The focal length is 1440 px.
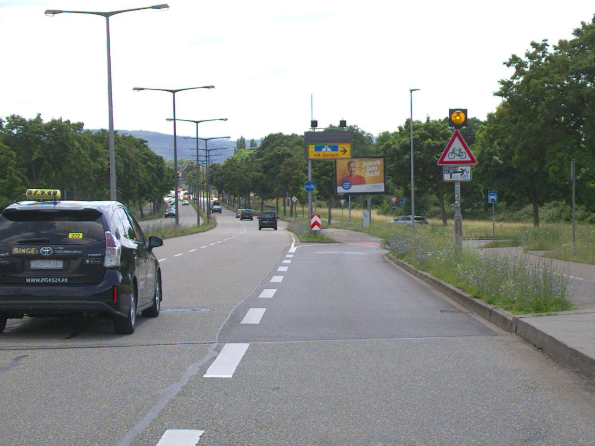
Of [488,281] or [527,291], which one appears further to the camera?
[488,281]

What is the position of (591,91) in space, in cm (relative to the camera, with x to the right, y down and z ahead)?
(1509, -669, 7429)

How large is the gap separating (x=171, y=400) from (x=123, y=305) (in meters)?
4.50

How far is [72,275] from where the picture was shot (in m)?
15.3

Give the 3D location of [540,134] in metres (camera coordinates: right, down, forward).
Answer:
(12.79, -4.65, 76.05)

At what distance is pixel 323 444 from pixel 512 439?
1278 mm

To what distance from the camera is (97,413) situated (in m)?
10.3

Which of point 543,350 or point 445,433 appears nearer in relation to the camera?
point 445,433

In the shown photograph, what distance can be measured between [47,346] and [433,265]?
68.3ft

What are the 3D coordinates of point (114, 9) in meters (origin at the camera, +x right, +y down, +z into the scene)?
(-8.24, -9.54, 64.79)

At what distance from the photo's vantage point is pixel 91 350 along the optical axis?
14.7 m

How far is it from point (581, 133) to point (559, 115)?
223 cm

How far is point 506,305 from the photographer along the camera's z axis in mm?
19959

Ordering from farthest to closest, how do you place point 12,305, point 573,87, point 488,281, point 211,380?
point 573,87 → point 488,281 → point 12,305 → point 211,380

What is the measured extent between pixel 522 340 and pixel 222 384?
549 cm

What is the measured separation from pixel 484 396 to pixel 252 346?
428 cm

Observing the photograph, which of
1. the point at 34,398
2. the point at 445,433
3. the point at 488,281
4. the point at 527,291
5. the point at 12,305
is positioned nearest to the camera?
the point at 445,433

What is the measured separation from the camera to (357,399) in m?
11.2

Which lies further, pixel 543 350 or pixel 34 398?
pixel 543 350

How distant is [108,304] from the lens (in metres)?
15.3

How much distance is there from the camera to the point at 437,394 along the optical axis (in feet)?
37.8

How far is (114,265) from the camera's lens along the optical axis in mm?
15468

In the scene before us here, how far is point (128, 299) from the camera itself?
1536 cm
